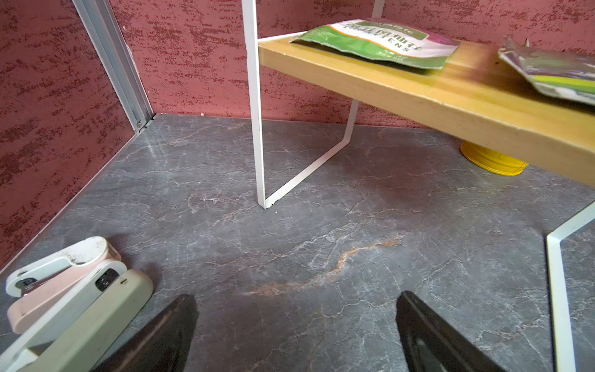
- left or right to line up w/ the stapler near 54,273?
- left
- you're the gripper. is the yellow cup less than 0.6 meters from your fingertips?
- yep
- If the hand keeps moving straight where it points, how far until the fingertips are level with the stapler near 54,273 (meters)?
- 0.058 meters
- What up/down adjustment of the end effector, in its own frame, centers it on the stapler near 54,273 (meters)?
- down 0.048 meters
